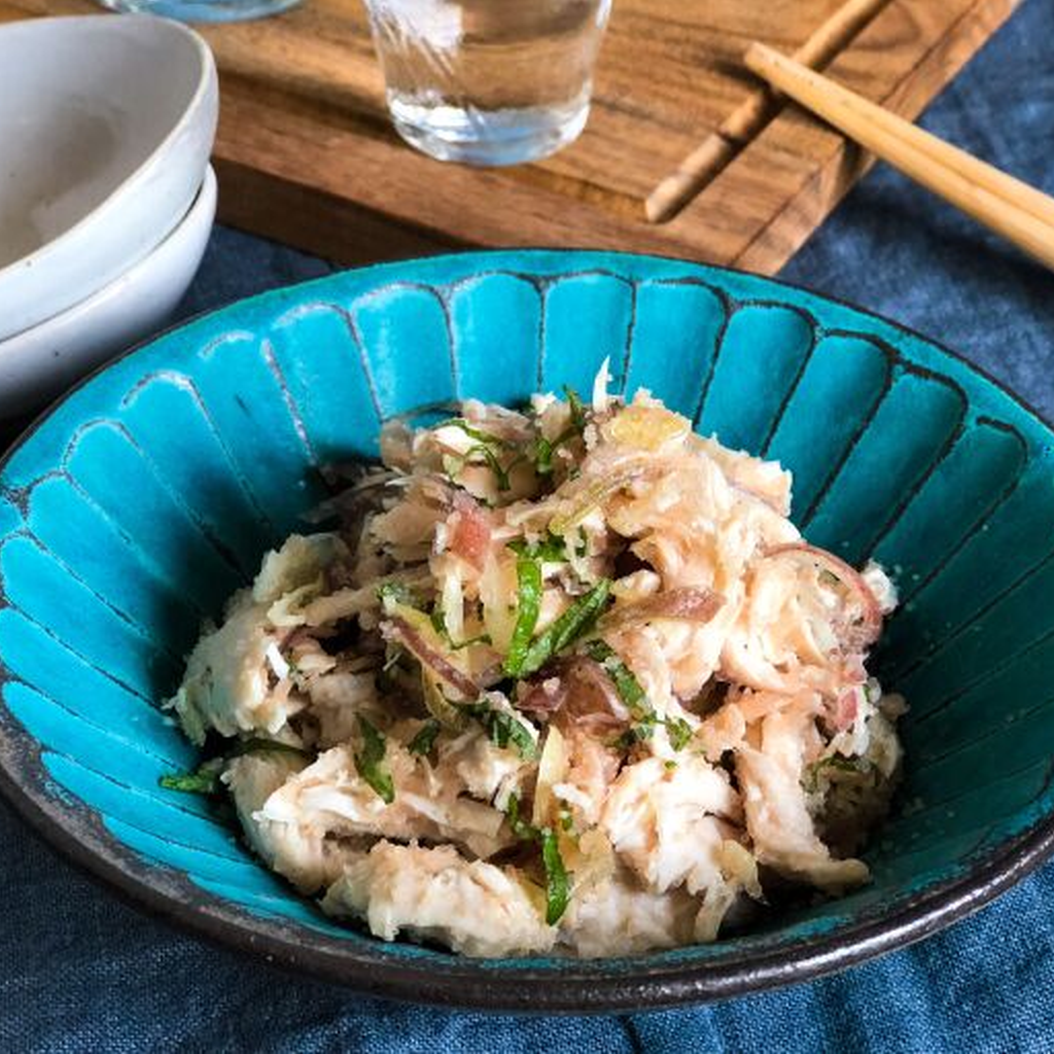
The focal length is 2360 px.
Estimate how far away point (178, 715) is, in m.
0.36
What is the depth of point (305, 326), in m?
0.40
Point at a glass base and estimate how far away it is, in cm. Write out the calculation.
Location: (486, 130)
Opposite edges: (396, 128), (579, 132)
Size in pixels = √((579 - 396)² + (132 - 128)²) = 183 px
Physical size ≈ 3.8 cm
Depth = focal length · physical size / size in pixels = 2360 · 3.8 / 183 = 49.0 cm
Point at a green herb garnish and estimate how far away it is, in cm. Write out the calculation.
Location: (548, 859)
Opposite edges: (511, 793), (565, 912)
Size in pixels = √((565 - 511)² + (912 - 793)²) = 131 px
Physical size ≈ 1.8 cm
Depth = focal length · physical size / size in pixels = 2360 · 1.8 / 131 = 32.4 cm
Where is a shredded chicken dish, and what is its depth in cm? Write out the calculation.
Location: (552, 686)
Opposite edges: (169, 705), (898, 698)
Size in pixels = √((898 - 169)² + (705 - 698)²) = 729 px
Physical size ≈ 10.8 cm
Depth = focal length · physical size / size in pixels = 2360 · 10.8 / 729 = 35.0 cm
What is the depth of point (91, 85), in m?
0.47
